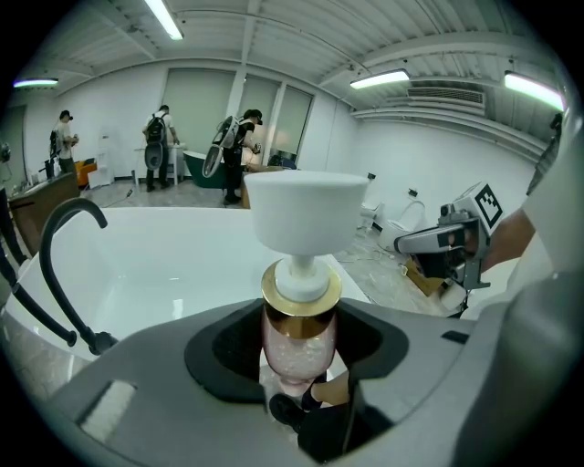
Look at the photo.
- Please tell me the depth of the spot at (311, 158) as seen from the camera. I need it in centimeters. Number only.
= 345.6
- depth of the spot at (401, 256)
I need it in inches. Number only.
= 82.3
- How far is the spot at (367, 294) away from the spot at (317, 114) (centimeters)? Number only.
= 401.3
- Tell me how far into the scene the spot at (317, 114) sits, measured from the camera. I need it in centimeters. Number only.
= 286.4
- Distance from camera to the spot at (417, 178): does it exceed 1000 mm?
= yes
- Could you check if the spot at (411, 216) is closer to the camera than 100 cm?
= no
